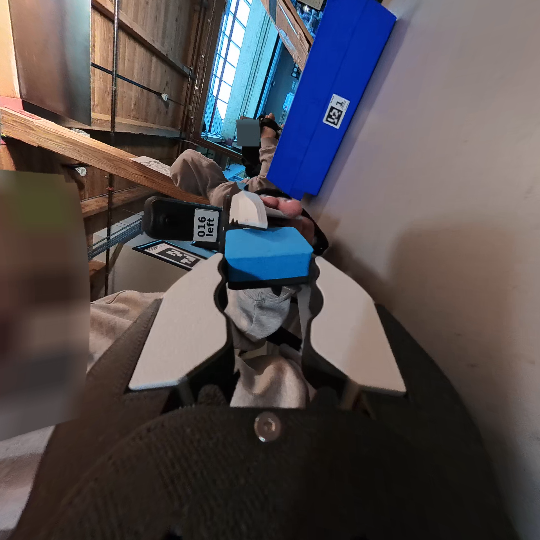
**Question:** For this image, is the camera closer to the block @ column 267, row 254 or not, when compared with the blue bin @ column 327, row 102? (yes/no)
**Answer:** yes

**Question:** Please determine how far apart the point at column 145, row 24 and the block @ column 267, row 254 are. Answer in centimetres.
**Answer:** 537.6 cm

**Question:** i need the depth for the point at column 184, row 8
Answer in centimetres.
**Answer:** 418.4 cm

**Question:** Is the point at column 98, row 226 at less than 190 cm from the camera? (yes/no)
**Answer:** no

